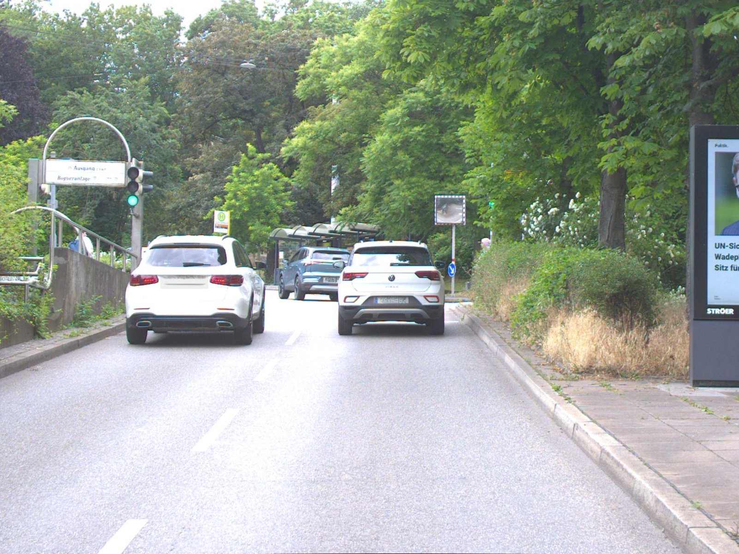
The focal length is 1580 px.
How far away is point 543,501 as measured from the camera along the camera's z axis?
9826 millimetres

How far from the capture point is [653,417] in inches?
516

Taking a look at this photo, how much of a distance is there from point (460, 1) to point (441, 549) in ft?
57.4

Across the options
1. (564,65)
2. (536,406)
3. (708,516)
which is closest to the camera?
(708,516)

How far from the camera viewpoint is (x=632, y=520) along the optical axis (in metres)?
9.00

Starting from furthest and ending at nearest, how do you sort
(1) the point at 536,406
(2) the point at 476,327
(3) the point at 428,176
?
(3) the point at 428,176, (2) the point at 476,327, (1) the point at 536,406

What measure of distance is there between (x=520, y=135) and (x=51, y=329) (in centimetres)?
1490

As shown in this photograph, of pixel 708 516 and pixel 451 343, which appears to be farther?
pixel 451 343

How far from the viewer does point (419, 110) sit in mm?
54652

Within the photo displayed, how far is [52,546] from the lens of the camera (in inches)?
322

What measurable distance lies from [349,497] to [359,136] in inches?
1997

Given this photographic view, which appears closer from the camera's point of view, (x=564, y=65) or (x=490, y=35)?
(x=564, y=65)

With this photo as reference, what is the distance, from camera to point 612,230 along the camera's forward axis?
27490 mm

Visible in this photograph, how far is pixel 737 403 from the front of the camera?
14.5 m

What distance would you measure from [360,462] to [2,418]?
14.1 feet

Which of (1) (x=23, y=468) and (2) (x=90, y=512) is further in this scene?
(1) (x=23, y=468)

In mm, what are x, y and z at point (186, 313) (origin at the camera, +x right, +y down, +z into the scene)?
(-2596, 513, 22487)

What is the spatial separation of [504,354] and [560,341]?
2755 mm

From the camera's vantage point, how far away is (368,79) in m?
55.6

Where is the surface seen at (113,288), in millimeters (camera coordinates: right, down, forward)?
(-4388, 192, 27230)

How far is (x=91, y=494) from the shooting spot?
9.92m

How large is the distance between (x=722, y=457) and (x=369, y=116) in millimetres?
48039

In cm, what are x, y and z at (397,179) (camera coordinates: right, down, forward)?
(104, -355, 5812)
